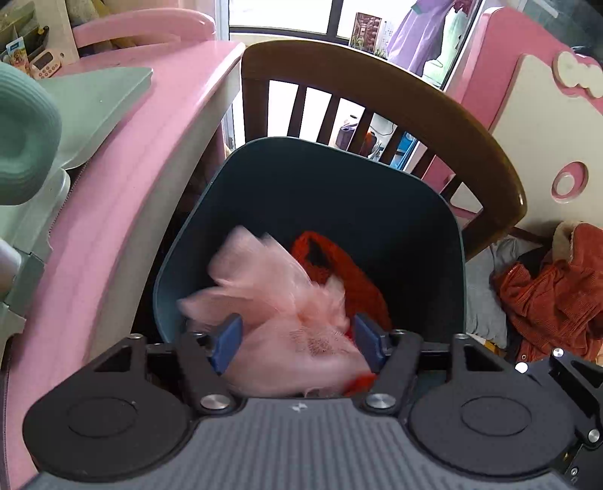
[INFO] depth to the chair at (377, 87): 32 cm
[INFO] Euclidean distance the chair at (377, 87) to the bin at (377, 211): 18 cm
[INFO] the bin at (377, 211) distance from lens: 30 cm
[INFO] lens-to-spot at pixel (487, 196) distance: 28 cm
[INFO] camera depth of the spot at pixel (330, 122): 41 cm
